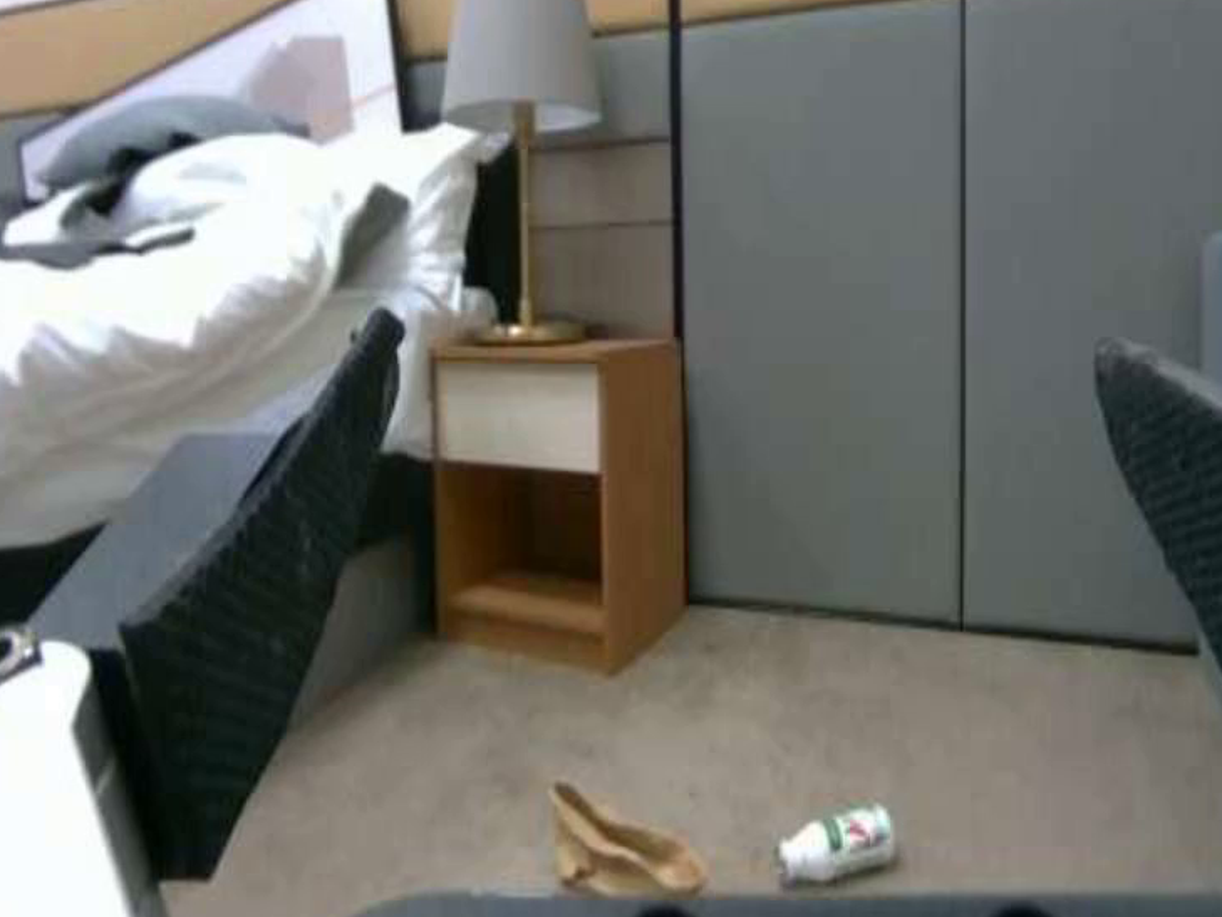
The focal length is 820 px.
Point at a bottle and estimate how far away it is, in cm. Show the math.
Pixel: (842, 844)
Endpoints: (779, 864), (893, 829)
Apparent size = √((893 − 779)² + (864 − 829)²) = 119 px
Physical size ≈ 12.6 cm
Depth = focal length × physical size / apparent size = 820 × 12.6 / 119 = 86.8 cm
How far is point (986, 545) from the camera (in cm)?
146.1
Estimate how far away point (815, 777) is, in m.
1.043
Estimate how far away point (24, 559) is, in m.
0.866
